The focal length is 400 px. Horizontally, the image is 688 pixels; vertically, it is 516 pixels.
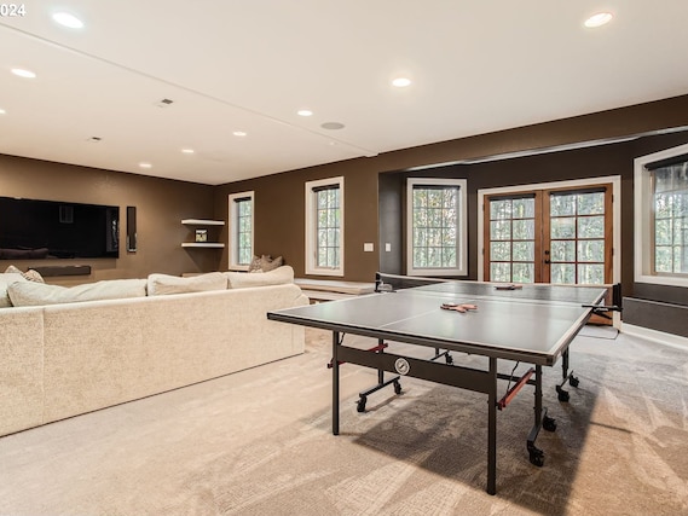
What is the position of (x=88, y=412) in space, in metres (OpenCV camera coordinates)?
(-1.66, 1.01, 2.65)

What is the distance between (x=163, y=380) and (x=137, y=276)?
494 cm

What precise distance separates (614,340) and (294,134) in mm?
4628

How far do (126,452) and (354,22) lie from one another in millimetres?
2794

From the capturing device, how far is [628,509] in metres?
1.63

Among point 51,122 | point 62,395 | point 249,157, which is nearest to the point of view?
point 62,395

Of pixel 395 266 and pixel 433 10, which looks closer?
pixel 433 10

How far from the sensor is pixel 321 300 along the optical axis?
5.81 m

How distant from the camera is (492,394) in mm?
1740

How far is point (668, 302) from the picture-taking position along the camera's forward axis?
179 inches

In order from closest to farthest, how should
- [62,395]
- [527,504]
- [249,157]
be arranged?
[527,504] → [62,395] → [249,157]

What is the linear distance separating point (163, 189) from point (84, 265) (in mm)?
1927

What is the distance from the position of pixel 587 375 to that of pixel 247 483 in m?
3.02

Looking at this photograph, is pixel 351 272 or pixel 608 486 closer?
pixel 608 486

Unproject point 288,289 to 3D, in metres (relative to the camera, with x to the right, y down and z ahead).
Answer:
(-0.54, 0.31, 3.89)

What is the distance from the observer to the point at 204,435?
2335 millimetres

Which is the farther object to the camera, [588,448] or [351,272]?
[351,272]

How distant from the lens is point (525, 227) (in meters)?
6.10

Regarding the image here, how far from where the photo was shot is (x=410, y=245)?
20.8ft

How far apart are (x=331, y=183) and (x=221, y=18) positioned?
4040mm

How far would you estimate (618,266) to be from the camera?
5.23 metres

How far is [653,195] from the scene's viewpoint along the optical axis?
194 inches

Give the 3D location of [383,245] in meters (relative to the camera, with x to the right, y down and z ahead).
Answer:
(0.61, -0.18, 5.95)
